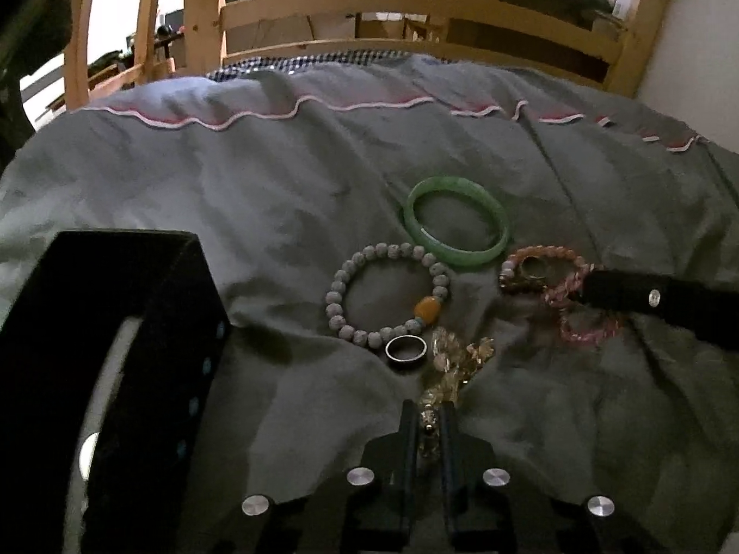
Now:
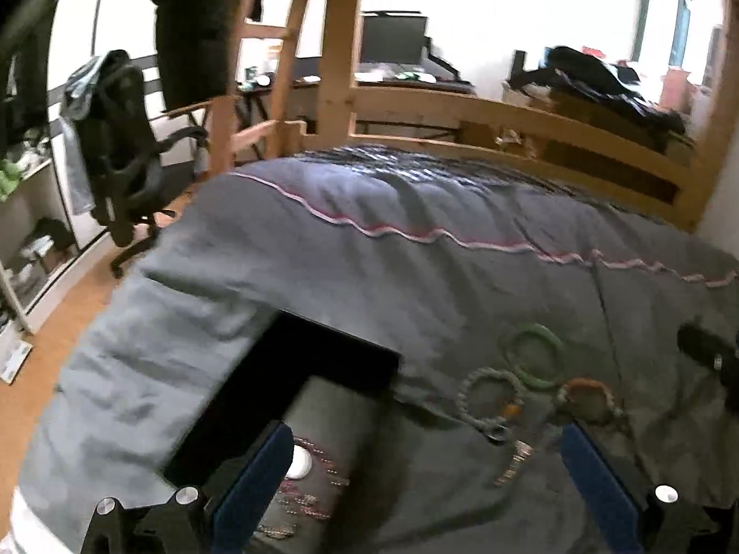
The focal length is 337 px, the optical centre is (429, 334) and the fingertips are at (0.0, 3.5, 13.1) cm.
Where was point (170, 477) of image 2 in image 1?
out of view
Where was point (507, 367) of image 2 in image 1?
[411, 239]
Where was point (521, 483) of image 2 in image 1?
[458, 437]
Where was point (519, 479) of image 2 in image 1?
[454, 429]
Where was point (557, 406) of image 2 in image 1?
[506, 290]
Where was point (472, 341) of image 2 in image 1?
[349, 212]
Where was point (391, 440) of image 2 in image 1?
[223, 397]
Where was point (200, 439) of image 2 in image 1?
out of view
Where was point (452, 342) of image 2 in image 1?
[314, 217]
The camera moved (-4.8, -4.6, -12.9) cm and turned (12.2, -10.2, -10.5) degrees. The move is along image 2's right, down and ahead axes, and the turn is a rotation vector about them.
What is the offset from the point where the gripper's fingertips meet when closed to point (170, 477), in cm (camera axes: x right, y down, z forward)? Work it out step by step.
Match in image 1: out of view, so can't triangulate
Estimated depth ≈ 15.6 cm
Right of the camera ≈ -16.9 cm
Down from the camera ≈ 9.4 cm
Offset = (right, down, depth) - fingertips = (-16.9, 9.4, 15.6) - (0.0, 3.5, 13.1) = (-16.9, 5.9, 2.5) cm
If I closed now, would that point be between the fingertips? no
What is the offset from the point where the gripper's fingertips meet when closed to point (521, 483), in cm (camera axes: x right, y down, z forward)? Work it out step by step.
Match in image 1: (458, 437)
Lens distortion: too large to triangulate
Estimated depth ≈ 25.1 cm
Right of the camera ≈ 7.6 cm
Down from the camera ≈ 12.3 cm
Offset = (right, down, depth) - fingertips = (7.6, 12.3, 25.1) - (0.0, 3.5, 13.1) = (7.6, 8.8, 12.0) cm
If I closed now, would that point be between the fingertips? no
